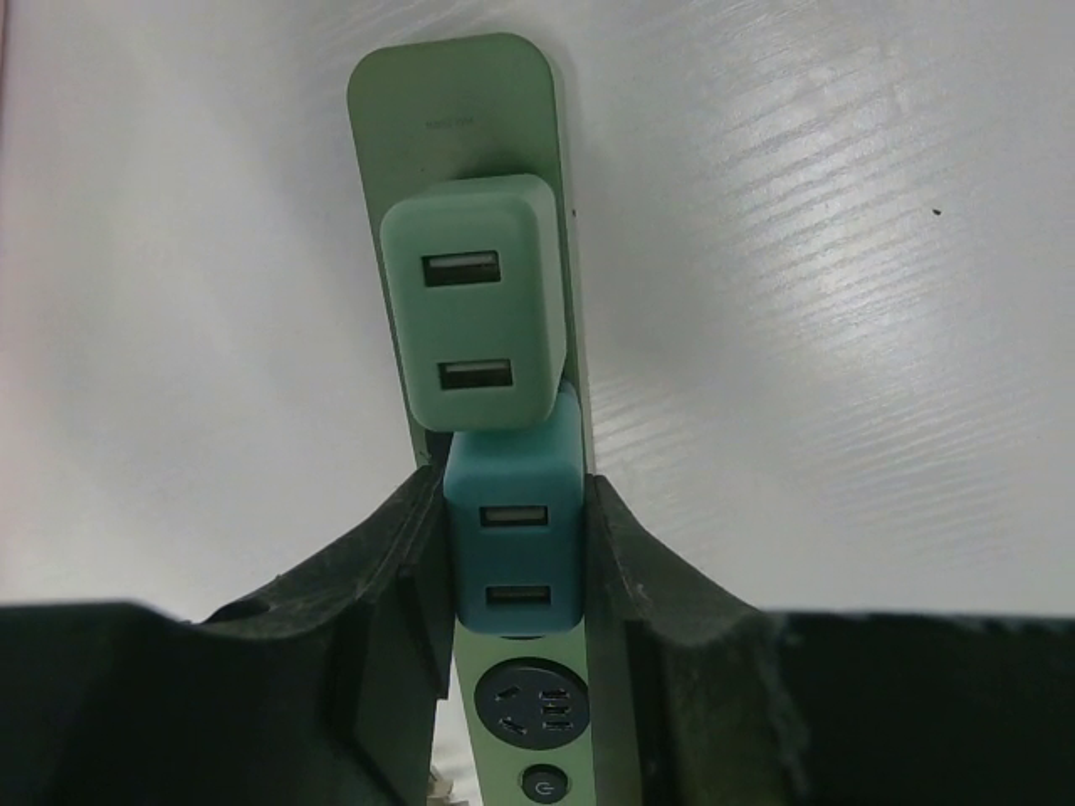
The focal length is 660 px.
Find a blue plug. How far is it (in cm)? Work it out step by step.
Pixel: (516, 556)
Edge pixels: (451, 518), (582, 508)
Size in the image = √((582 - 451)² + (518 - 508)²) = 131 px
Physical size ≈ 2.3 cm
Distance from the camera = focal length × physical size / size in the image = 660 × 2.3 / 131 = 11.6 cm
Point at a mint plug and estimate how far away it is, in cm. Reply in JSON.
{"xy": [472, 303], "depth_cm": 9.9}
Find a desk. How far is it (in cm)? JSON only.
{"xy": [840, 252], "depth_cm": 16.7}
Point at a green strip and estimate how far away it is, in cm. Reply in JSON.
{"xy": [450, 93], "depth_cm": 13.1}
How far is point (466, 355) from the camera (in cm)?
10.3
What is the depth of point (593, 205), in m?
0.17
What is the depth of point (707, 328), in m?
0.18
